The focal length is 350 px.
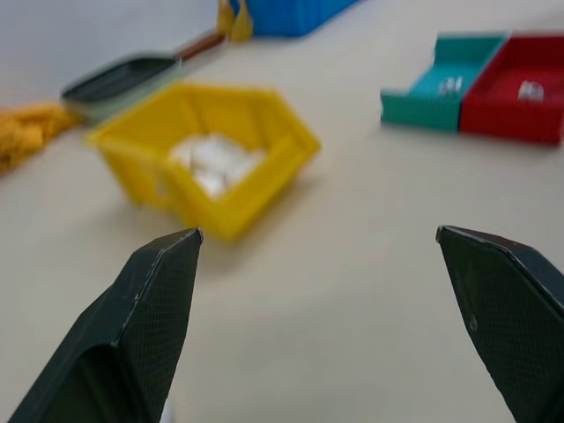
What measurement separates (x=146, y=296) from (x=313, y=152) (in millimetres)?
259

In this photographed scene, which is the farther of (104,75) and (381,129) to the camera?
(104,75)

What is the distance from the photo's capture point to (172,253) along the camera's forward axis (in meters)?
0.08

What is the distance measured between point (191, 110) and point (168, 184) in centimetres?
15.6

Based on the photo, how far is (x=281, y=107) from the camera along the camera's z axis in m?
0.29

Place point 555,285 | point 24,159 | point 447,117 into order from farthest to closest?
point 24,159, point 447,117, point 555,285

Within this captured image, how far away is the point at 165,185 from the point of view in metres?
0.26

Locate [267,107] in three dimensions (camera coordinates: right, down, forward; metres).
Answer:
(-0.010, -0.094, 0.302)

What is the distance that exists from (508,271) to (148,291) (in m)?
0.07

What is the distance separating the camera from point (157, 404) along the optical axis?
0.07 m

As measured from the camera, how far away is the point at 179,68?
60.4cm

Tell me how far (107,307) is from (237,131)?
0.30m

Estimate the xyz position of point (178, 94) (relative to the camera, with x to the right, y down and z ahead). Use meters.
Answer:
(-0.107, -0.130, 0.370)

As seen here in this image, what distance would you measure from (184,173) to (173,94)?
6.59 inches

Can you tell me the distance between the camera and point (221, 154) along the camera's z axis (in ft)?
1.14

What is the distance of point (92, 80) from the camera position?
0.65m

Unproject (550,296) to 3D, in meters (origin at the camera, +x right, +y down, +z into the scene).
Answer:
(0.048, 0.014, 0.060)

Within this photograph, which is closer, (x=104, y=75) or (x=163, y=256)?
(x=163, y=256)

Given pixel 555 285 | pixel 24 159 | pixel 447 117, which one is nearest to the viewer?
pixel 555 285

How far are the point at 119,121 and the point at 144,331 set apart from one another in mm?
320

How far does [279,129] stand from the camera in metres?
0.31

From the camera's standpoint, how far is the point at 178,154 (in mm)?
364

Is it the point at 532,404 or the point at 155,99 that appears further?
the point at 155,99
